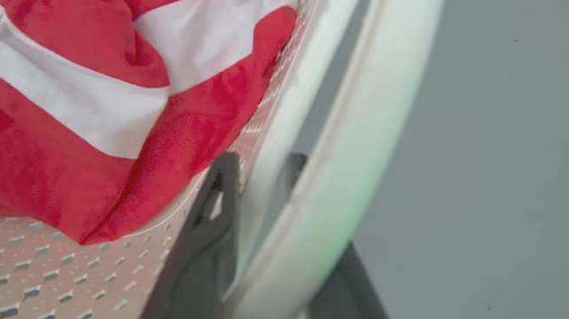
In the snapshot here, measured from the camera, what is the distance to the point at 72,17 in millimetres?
170

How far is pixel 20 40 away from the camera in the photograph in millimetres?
166

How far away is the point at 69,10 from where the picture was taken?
0.558 ft

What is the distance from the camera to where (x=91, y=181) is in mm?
179

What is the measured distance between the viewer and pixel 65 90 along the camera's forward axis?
17.0 cm

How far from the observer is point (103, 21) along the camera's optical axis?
0.17 metres

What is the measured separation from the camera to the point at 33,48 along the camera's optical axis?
16.7 centimetres

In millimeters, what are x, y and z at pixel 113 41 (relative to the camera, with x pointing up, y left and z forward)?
(50, 73, 175)

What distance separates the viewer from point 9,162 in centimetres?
17.4

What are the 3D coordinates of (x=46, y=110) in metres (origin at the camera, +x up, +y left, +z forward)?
(0.020, 0.098, 0.168)

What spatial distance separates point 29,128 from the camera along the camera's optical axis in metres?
0.17

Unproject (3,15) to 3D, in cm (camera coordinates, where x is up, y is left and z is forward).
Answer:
(5.9, 11.6, 16.4)
